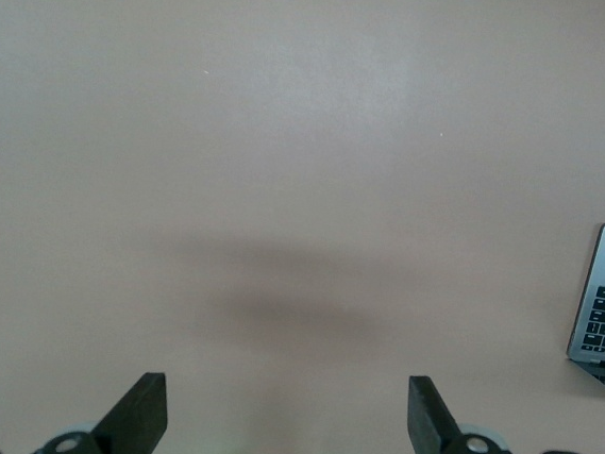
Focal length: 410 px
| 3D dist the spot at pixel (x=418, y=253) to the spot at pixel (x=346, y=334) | 16.2 centimetres |
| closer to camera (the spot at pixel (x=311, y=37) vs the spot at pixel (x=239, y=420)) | The spot at pixel (x=311, y=37) |
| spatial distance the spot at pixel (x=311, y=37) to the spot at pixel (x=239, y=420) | 57.8 centimetres |
